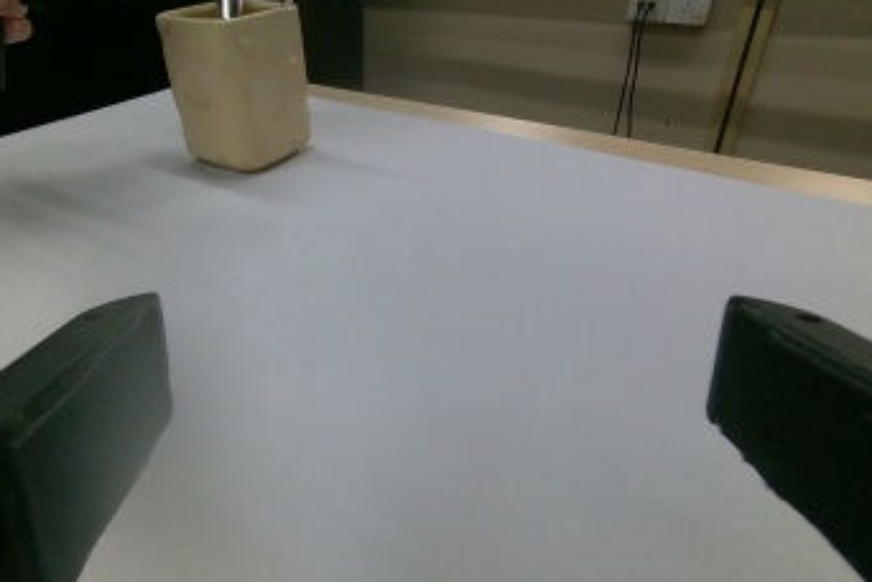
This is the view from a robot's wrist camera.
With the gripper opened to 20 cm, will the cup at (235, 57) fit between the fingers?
yep
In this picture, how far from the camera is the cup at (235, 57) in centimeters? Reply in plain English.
The range from the camera to the cup at (235, 57) is 36.9 cm.
